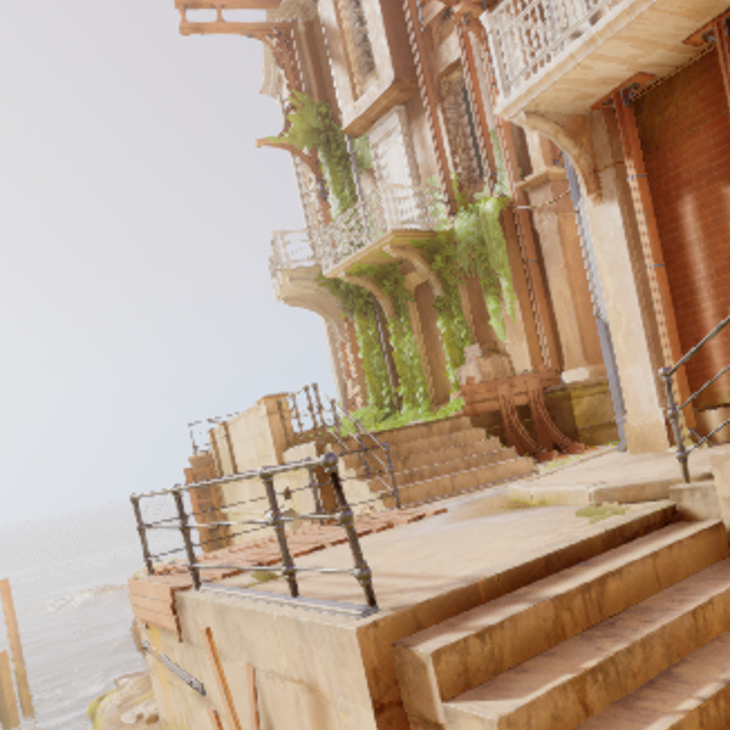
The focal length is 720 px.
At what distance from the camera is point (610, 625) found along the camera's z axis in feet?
13.9

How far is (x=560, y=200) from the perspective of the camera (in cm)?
1495

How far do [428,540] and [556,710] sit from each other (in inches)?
128

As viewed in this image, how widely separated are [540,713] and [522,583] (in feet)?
4.16

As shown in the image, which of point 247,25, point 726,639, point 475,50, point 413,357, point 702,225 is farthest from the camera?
point 247,25

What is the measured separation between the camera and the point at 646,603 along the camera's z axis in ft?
14.7

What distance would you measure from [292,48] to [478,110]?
9.14 m

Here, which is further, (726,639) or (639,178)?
(639,178)

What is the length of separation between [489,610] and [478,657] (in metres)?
0.45

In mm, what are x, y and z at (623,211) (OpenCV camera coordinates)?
(3255, -1900, 8724)

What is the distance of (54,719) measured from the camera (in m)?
30.0

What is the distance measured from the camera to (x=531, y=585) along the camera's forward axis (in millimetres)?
4637

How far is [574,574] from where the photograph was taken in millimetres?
4650

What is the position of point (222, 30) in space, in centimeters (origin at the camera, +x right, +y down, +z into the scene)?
(-378, -954, 2319)

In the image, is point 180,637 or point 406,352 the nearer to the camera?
point 180,637

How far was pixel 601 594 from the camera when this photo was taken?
4414 mm

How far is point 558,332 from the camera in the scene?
1552 cm

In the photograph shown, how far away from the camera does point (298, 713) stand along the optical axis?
491cm

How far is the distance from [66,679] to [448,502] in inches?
1330

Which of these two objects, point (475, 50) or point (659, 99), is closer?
point (659, 99)

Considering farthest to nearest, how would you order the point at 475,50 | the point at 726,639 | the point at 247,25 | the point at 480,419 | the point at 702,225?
the point at 247,25 → the point at 475,50 → the point at 480,419 → the point at 702,225 → the point at 726,639

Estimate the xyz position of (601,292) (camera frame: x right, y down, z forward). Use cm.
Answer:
(318, -96, 928)

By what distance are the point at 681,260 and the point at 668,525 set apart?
4.14 m
